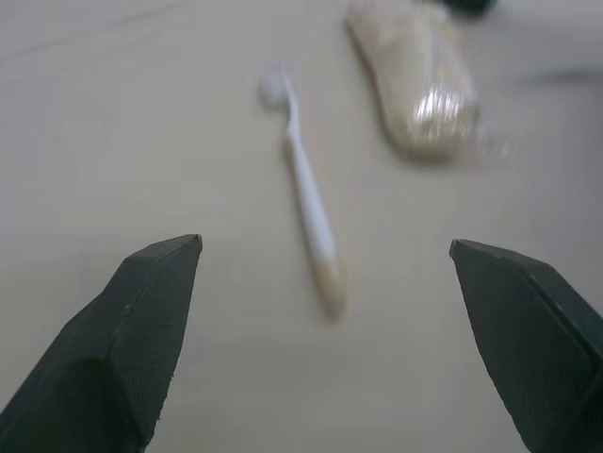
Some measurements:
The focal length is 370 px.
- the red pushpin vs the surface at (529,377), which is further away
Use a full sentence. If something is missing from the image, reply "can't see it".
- can't see it
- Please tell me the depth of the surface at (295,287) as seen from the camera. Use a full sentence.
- The estimated depth of the surface at (295,287) from the camera is 159 mm.
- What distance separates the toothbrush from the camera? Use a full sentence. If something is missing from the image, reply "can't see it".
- Along the camera's viewing axis, the toothbrush is 178 mm out.
